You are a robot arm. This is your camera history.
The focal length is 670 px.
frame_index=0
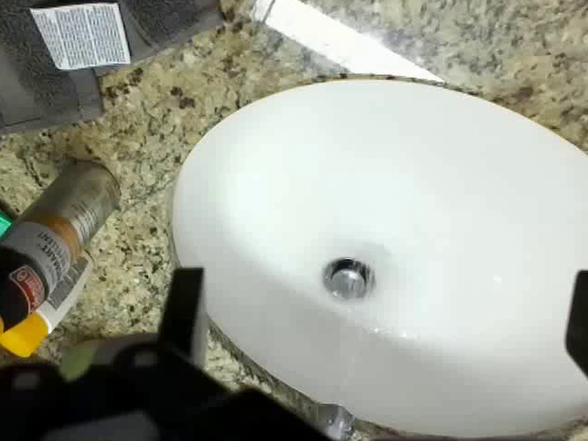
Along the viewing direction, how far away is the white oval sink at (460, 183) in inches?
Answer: 20.1 inches
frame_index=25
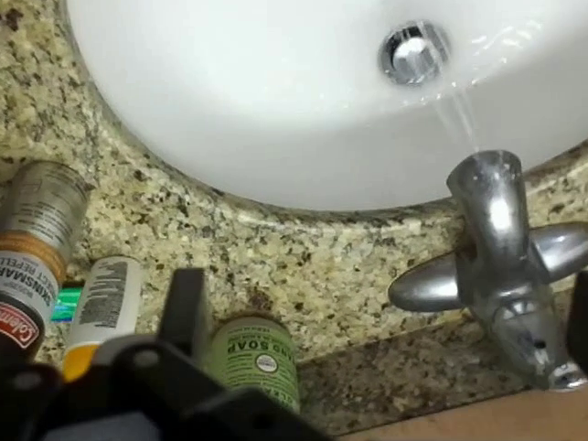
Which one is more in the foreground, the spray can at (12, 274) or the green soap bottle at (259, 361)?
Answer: the spray can
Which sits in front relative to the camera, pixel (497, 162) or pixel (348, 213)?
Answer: pixel (497, 162)
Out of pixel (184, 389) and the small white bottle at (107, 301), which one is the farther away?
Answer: the small white bottle at (107, 301)
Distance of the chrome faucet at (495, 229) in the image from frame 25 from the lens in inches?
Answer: 15.5 inches
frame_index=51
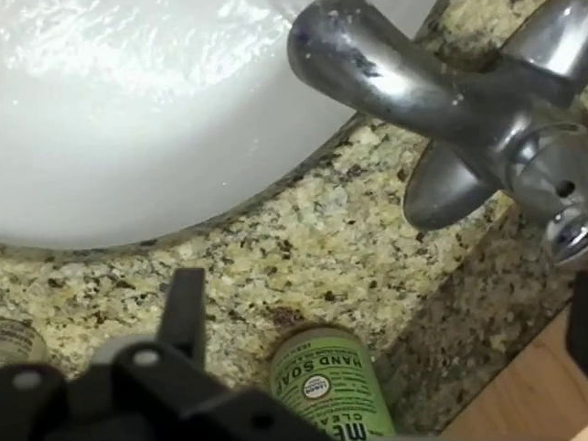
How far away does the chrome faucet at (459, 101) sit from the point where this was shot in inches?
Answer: 10.7 inches
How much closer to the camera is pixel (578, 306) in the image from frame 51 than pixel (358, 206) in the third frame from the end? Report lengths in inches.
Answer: 15.2 inches
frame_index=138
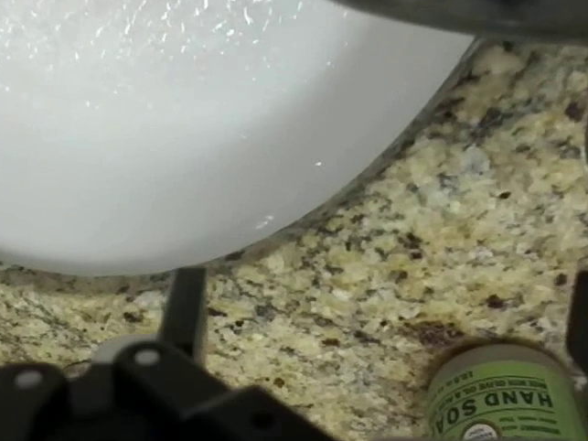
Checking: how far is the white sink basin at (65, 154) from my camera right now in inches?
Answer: 11.9 inches
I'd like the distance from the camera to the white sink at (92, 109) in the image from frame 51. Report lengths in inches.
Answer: 17.1 inches
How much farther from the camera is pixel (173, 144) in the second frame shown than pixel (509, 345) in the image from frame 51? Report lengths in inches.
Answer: 4.2 inches
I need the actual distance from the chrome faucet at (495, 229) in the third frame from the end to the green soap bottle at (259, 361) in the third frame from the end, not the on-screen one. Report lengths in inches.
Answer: 7.6 inches
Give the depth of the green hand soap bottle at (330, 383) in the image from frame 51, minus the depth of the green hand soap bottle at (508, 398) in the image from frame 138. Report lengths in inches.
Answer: 4.2 inches
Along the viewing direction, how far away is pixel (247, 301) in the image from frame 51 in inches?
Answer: 16.3 inches
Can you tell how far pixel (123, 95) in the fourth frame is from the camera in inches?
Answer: 10.9 inches
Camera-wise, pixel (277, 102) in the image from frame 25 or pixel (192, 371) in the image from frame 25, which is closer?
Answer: pixel (192, 371) in the image from frame 25
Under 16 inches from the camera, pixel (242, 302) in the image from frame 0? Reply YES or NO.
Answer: NO
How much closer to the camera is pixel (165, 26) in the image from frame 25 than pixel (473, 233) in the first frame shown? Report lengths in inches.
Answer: 4.2 inches
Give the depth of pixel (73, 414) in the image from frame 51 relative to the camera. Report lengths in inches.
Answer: 4.3 inches
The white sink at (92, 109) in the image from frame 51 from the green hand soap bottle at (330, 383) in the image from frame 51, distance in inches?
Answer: 9.1 inches
